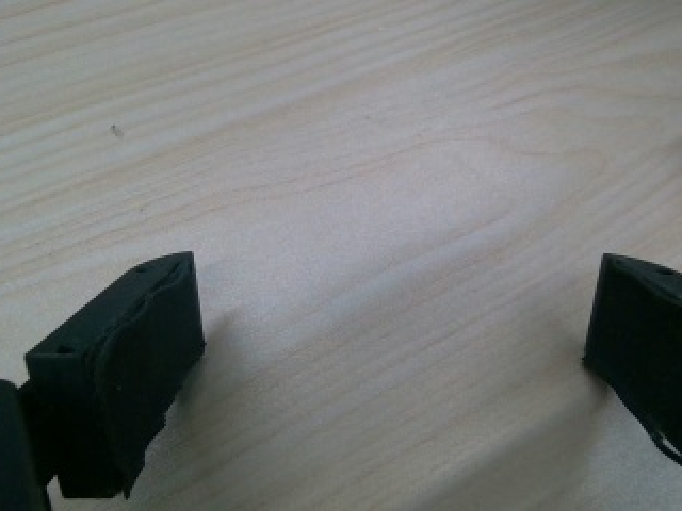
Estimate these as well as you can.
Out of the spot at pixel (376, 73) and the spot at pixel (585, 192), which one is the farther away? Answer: The spot at pixel (376, 73) is the farther one.
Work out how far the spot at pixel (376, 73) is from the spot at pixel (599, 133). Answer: Estimated: 66 mm.
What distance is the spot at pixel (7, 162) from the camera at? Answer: 128 mm or so.
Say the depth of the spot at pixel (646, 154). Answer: Around 122 mm.
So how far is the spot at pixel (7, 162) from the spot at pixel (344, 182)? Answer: 92 mm or so.
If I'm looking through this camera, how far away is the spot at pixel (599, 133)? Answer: About 126 mm.
